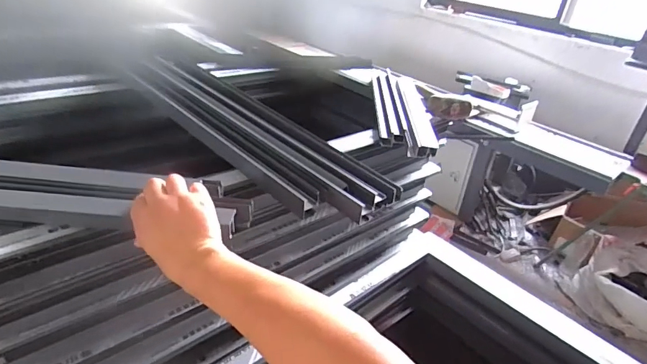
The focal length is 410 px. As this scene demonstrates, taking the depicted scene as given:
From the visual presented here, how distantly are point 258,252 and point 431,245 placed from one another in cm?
53.5

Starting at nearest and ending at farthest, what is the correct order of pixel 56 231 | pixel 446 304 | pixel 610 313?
pixel 56 231, pixel 446 304, pixel 610 313

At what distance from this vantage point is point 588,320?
6.960 ft

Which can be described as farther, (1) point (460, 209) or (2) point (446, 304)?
(1) point (460, 209)

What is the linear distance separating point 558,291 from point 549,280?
0.075m

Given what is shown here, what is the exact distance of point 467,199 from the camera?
2.596m

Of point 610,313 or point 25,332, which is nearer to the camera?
point 25,332

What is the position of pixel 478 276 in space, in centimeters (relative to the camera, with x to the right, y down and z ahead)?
(40.2, 24.4, 105.0)

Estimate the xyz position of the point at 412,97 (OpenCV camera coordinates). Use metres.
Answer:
(0.219, -0.205, 1.004)

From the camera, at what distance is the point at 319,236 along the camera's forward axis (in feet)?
2.971

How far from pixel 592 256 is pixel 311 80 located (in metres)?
1.932

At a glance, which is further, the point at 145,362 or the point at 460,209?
the point at 460,209

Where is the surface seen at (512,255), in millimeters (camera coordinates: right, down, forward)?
(1142, 443, 2435)

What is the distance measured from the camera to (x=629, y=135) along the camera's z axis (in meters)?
2.210

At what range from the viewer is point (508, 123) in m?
2.403

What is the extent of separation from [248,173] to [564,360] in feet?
2.492

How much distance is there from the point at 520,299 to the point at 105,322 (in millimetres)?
870

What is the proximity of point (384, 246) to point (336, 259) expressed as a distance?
19.3cm

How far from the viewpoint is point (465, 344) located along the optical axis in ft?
3.426

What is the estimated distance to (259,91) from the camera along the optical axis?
1315mm

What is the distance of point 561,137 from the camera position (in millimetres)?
2324

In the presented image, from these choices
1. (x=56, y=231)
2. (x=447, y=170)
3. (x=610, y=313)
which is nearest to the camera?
(x=56, y=231)

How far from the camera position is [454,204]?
2.658 m
